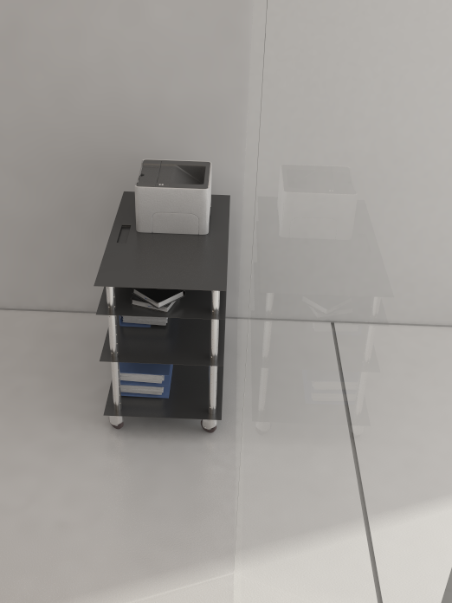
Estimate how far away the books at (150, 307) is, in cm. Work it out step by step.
Edges: (131, 302), (174, 305)
Real span ≈ 19.1 cm
Span in pixels = sqrt((174 - 131)^2 + (305 - 302)^2) = 43 px
Focal length ≈ 770 px
Distance = focal length * real span / span in pixels = 770 * 19.1 / 43 = 342.0 cm
